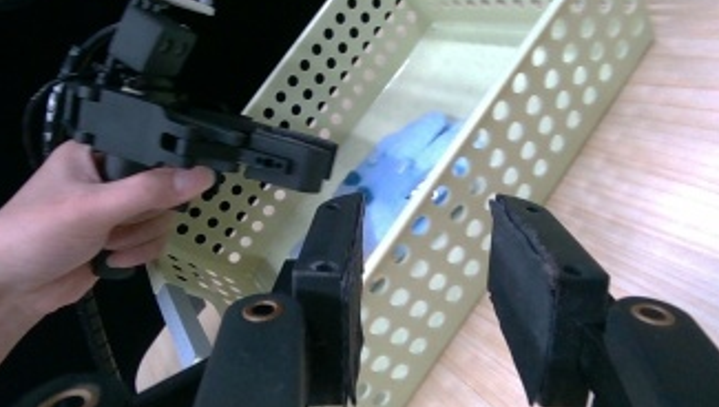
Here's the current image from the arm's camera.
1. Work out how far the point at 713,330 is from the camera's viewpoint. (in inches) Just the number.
6.8
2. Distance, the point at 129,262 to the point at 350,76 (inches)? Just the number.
8.2
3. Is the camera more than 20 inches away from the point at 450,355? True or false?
false
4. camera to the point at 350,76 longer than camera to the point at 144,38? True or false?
true
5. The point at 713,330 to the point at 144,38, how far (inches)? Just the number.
11.1
